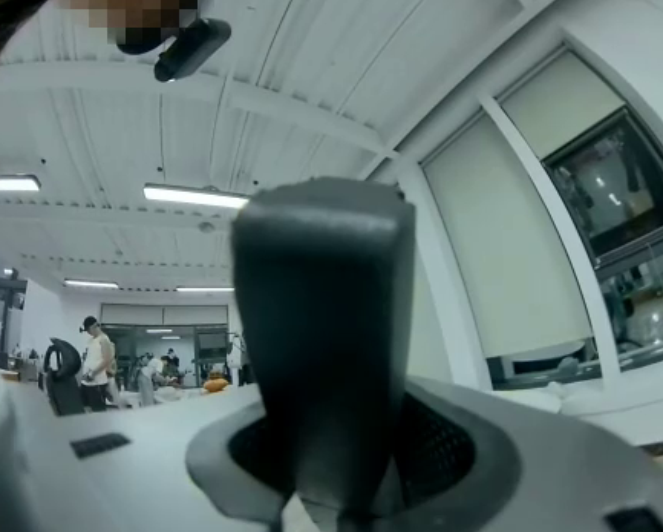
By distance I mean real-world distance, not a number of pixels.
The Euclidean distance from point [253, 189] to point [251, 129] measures 84 centimeters.
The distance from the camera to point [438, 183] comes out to 184 centimeters.
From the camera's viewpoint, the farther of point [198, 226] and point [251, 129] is point [198, 226].
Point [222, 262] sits 427 centimeters from the camera.
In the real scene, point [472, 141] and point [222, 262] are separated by 434 centimeters, point to point.
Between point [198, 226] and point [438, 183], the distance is 259 centimeters.
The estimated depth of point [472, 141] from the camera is 153 centimeters.
